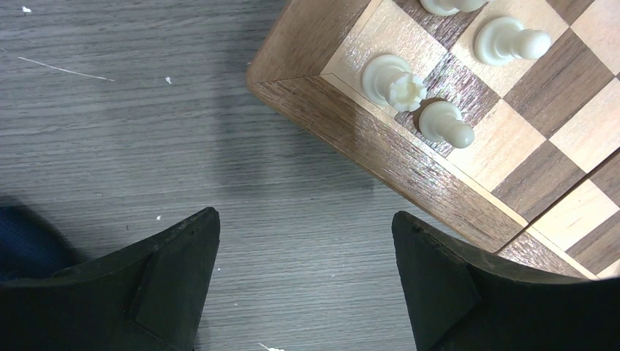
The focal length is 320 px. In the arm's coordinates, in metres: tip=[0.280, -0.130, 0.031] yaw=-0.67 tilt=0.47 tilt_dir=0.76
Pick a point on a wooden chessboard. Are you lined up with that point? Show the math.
Wooden chessboard: at (522, 190)
Going straight down, the gripper lands at: (302, 197)
Error right in the picture ≈ 0.096 m
Error up in the picture ≈ 0.015 m
Picture right, in the arm's axes = (cos(yaw), sin(yaw)) = (cos(-0.67), sin(-0.67)) = (0.784, -0.621)
Picture up, in the arm's axes = (-sin(yaw), cos(yaw)) = (0.621, 0.784)
Move = error right · picture right + error up · picture up = 0.096 · (0.784, -0.621) + 0.015 · (0.621, 0.784) = (0.085, -0.048) m
Target = tip + move = (0.280, -0.130) + (0.085, -0.048) = (0.365, -0.178) m
Distance to move = √(0.085² + (-0.048)²) = 0.098 m
Lined up (within 0.02 m)? 0.098 ≥ 0.02, so no
